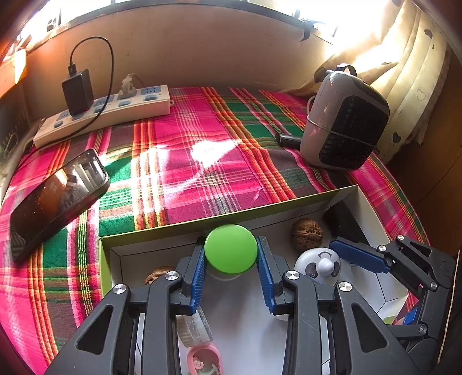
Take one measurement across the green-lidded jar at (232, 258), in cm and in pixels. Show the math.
Physical size ≈ 3.4 cm
Edge pixels: (226, 224), (236, 277)
Apparent size = √((236 − 226)² + (277 − 224)²) = 54 px
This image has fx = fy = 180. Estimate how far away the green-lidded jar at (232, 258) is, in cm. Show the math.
Distance = focal length × physical size ÷ apparent size = 180 × 3.4 ÷ 54 = 11.3 cm
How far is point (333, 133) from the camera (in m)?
0.166
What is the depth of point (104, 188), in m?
0.140
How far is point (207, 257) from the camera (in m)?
0.100
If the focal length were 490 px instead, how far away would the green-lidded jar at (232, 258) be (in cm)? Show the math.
Distance = focal length × physical size ÷ apparent size = 490 × 3.4 ÷ 54 = 30.9 cm
